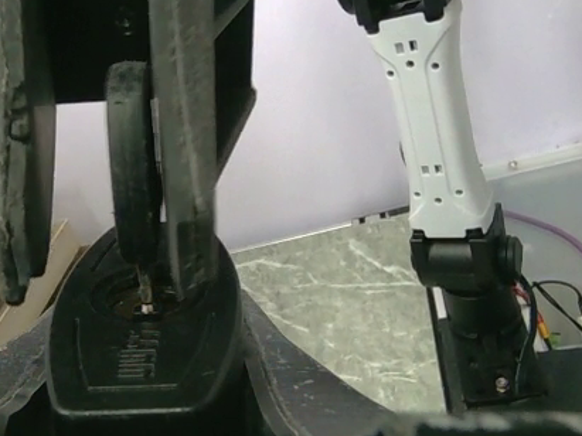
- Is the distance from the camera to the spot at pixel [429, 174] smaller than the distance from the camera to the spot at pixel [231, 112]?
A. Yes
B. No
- B
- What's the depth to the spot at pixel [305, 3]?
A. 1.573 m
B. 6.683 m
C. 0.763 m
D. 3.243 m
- C
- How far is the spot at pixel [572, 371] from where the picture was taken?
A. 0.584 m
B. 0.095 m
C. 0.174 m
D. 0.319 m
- A
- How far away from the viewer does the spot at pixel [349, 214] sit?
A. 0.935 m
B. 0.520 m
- A
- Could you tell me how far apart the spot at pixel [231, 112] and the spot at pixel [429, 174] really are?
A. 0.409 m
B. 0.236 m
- A
